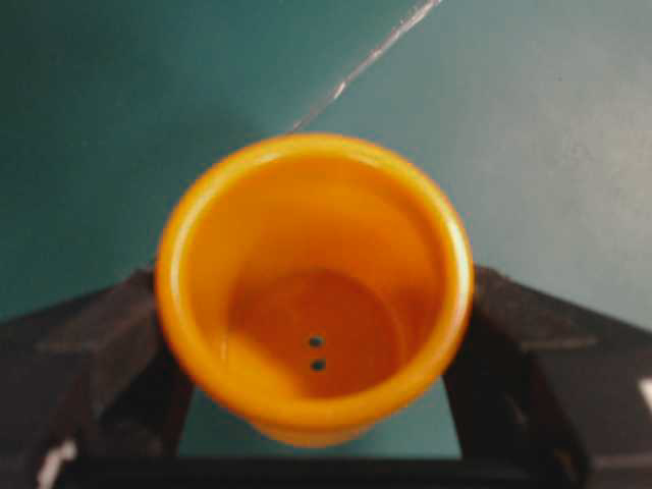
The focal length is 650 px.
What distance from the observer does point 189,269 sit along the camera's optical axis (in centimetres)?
11.9

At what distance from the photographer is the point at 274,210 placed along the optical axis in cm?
14.0

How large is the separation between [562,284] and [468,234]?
0.029m

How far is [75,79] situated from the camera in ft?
0.634

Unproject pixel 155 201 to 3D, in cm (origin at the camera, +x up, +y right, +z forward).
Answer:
(1.1, -4.5, 18.4)

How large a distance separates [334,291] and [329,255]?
0.40 inches

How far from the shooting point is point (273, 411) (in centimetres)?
10.4

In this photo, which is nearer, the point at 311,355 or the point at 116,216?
the point at 311,355

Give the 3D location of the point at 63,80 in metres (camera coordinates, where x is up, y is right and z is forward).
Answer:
(0.047, -0.075, 0.193)

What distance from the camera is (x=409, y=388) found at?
0.348 ft

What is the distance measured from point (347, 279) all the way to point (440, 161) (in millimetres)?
55

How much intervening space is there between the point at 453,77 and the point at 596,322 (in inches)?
4.89

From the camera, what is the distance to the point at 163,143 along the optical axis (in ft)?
0.620

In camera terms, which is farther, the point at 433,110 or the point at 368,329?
the point at 433,110

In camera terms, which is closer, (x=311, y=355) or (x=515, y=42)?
(x=311, y=355)

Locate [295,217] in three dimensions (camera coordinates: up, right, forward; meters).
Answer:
(0.005, -0.004, 0.145)

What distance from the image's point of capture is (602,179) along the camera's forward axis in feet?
0.629

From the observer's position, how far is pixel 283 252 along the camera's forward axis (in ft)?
0.507

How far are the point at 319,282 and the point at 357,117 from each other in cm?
6.0

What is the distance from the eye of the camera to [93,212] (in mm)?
183

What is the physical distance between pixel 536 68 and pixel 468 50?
0.022m
